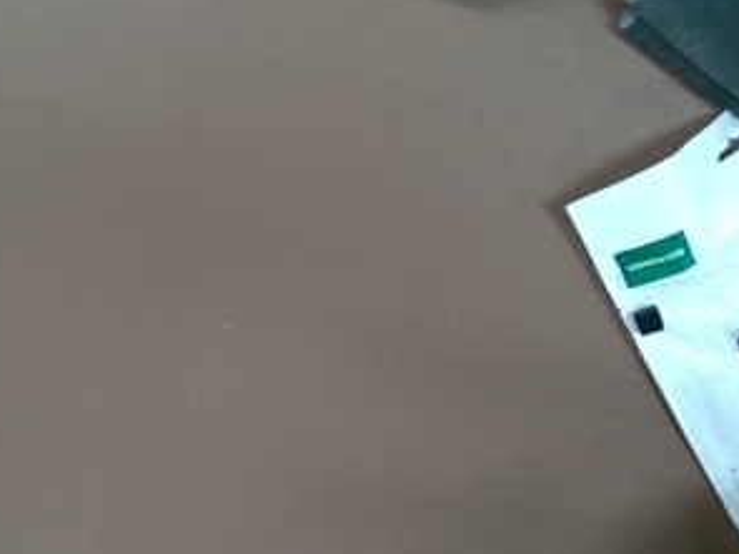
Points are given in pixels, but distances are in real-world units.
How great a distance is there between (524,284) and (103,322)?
0.826 ft

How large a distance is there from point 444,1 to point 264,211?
15.2 centimetres

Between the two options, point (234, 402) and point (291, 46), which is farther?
point (234, 402)

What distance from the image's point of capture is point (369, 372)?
1.945 feet

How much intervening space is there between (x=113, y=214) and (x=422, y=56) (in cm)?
19.7

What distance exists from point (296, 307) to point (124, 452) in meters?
0.143

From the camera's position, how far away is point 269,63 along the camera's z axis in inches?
21.67

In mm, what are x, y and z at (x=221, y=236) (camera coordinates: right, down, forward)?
(-87, -23, 568)

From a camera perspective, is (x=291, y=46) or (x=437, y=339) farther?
(x=437, y=339)

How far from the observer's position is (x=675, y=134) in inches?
22.86

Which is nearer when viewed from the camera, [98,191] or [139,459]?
[98,191]

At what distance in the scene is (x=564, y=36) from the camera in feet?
1.848

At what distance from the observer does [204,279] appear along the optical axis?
572mm

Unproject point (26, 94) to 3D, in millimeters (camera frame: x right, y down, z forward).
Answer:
(-195, -104, 540)

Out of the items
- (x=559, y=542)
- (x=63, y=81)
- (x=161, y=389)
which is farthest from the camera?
(x=559, y=542)

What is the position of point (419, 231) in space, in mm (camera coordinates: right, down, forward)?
(28, -26, 578)

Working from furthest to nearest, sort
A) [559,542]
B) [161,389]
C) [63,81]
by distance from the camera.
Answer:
1. [559,542]
2. [161,389]
3. [63,81]

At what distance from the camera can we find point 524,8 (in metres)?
0.558

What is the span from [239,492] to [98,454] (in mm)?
92

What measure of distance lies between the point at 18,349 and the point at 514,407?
1.003 feet

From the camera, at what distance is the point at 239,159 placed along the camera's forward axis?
559 millimetres

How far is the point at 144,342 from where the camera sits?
1.890ft

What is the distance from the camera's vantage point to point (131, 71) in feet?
1.784
